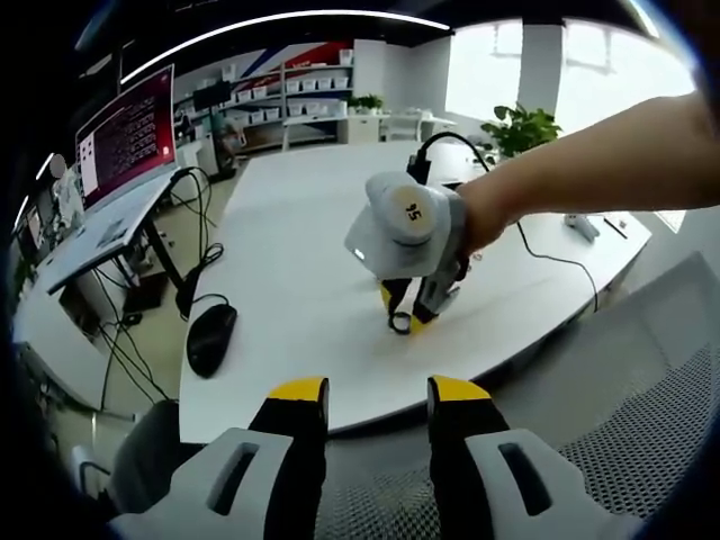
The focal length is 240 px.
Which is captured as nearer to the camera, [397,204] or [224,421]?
[397,204]

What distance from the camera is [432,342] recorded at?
288 millimetres

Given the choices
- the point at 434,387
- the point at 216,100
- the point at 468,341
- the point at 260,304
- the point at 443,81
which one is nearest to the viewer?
the point at 434,387

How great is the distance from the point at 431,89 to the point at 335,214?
5422mm

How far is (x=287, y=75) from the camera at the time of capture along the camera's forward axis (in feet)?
12.329

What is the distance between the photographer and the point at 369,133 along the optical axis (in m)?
2.957

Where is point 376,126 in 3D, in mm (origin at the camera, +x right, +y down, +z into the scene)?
(88, -2069, 2915)

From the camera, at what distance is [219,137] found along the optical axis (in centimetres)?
334.6

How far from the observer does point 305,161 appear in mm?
866

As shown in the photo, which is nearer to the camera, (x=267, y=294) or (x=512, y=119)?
(x=267, y=294)

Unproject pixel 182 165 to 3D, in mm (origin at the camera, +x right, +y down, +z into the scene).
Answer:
(-2629, -1500, 2306)

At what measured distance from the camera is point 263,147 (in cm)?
443.3

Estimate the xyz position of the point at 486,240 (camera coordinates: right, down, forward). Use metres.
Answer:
(0.096, -0.027, 0.178)

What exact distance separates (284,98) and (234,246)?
560.8cm

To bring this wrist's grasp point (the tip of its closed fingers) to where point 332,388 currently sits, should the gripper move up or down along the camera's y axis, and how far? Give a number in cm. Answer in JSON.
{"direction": "down", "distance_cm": 7.9}

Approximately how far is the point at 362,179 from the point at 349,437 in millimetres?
672

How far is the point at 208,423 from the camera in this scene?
0.614 feet

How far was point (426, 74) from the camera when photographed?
3.892m

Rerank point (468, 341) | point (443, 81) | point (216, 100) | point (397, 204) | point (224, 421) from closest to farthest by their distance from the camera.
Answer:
1. point (397, 204)
2. point (224, 421)
3. point (468, 341)
4. point (216, 100)
5. point (443, 81)

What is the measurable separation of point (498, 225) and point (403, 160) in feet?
2.715

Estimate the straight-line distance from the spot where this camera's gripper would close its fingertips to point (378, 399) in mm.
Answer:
139

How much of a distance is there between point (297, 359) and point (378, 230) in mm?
202

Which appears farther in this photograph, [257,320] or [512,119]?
[512,119]

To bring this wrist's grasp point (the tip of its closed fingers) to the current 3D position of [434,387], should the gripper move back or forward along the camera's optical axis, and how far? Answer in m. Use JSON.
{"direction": "back", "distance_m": 0.032}

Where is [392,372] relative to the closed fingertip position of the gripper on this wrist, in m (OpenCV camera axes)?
(0.028, 0.065, 0.133)

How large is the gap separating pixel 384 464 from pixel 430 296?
0.181m

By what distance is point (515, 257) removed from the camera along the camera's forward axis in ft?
1.407
